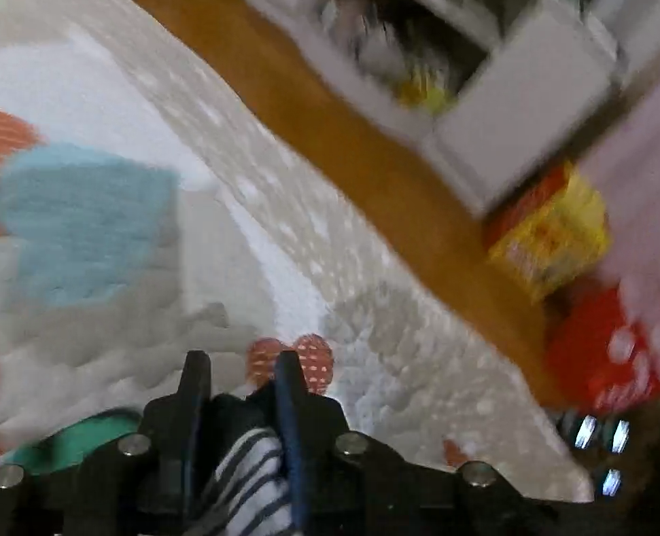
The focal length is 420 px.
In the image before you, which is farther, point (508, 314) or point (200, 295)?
point (508, 314)

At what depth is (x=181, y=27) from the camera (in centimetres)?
114.8

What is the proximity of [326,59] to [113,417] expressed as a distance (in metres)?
1.367

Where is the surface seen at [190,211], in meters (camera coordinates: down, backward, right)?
(-0.029, -0.202, -0.070)

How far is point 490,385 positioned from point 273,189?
191 millimetres

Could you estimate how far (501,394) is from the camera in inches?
10.38

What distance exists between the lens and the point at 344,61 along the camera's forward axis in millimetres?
1238

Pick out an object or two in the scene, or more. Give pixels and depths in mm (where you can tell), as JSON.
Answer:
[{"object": "red box", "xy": [614, 348]}, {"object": "yellow box", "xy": [552, 240], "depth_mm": 1172}, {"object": "bed quilt", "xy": [83, 124], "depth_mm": 186}, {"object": "wood floor", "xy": [247, 22], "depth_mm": 1302}, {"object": "pants", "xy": [247, 532]}]

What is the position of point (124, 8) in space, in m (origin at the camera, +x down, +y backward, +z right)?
(-0.230, -0.282, -0.168)

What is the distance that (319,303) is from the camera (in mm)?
220

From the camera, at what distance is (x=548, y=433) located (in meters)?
0.283

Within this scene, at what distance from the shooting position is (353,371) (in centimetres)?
21.1

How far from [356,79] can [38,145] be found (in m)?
1.242

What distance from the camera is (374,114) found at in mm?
1304

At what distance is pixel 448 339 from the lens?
0.264 meters

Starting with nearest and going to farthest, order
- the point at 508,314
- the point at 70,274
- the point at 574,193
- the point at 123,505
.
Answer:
the point at 123,505
the point at 70,274
the point at 574,193
the point at 508,314

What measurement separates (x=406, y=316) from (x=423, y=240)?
0.933m

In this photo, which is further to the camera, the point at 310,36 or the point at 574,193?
the point at 310,36
